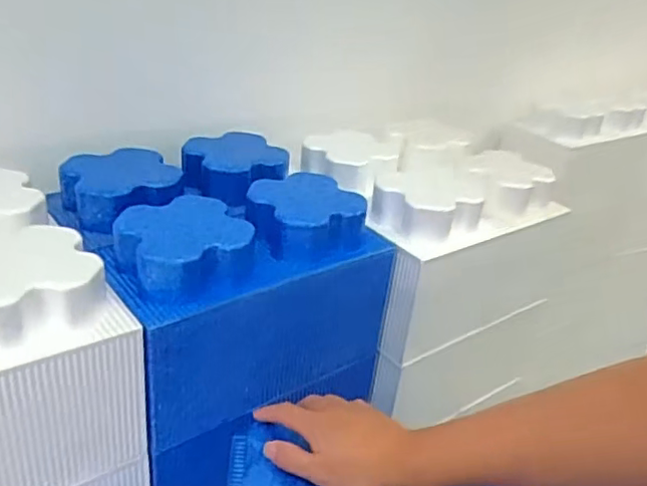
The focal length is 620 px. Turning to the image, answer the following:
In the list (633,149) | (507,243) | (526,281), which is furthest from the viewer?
(633,149)

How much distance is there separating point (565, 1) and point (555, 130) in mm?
285

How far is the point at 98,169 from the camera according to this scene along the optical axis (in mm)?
683

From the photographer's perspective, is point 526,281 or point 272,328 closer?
point 272,328

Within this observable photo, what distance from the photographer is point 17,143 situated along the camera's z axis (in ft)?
2.694

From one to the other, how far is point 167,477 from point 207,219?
0.267m

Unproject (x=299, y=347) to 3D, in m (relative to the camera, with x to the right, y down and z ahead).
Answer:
(-0.027, 0.116, 0.683)

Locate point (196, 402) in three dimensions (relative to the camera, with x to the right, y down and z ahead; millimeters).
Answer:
(-125, 156, 607)

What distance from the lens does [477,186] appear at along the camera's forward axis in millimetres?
789

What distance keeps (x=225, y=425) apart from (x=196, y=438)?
34 mm

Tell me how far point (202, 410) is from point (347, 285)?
19.9 centimetres

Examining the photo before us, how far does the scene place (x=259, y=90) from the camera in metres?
0.872

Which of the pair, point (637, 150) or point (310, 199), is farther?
point (637, 150)

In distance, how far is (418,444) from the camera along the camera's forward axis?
0.473 m

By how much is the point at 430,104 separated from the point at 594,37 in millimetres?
529

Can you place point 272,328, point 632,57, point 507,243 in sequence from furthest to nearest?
point 632,57 > point 507,243 > point 272,328

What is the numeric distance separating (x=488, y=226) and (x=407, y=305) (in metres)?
0.162

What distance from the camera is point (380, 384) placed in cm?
78.0

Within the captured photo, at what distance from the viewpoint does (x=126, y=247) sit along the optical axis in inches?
23.02

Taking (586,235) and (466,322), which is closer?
(466,322)

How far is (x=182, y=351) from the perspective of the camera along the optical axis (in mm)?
567

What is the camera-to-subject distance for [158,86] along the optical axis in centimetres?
78.4

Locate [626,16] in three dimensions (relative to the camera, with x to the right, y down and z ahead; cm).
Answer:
(71.3, -53.2, 146.1)
